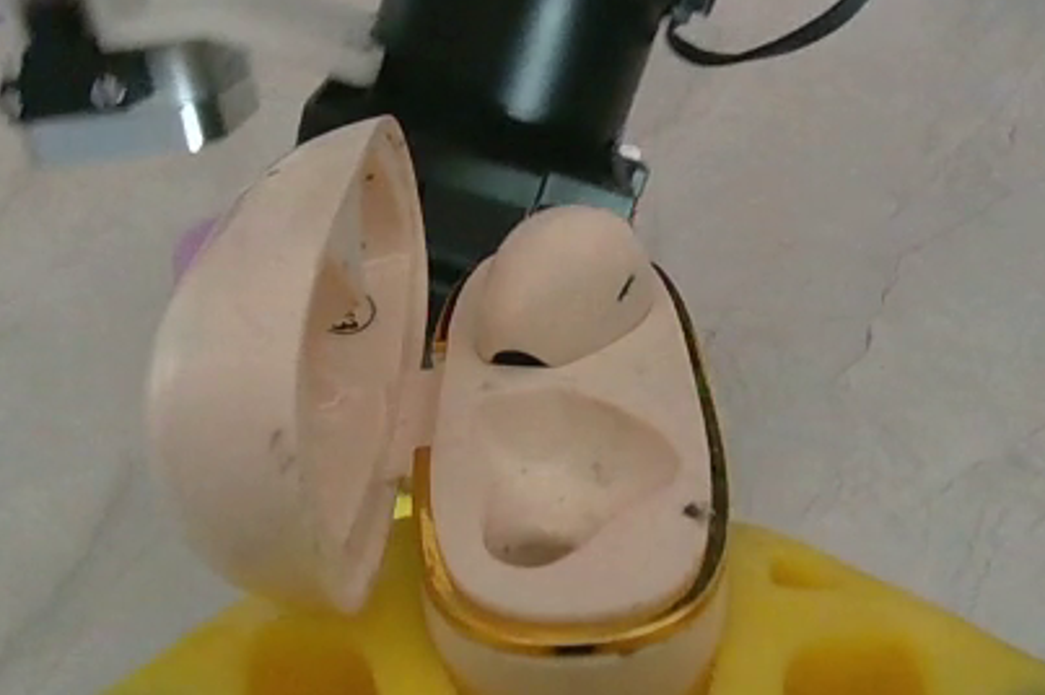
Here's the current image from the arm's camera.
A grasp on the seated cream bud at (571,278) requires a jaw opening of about 1.6 centimetres.
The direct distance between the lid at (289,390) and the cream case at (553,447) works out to 2.3 centimetres.
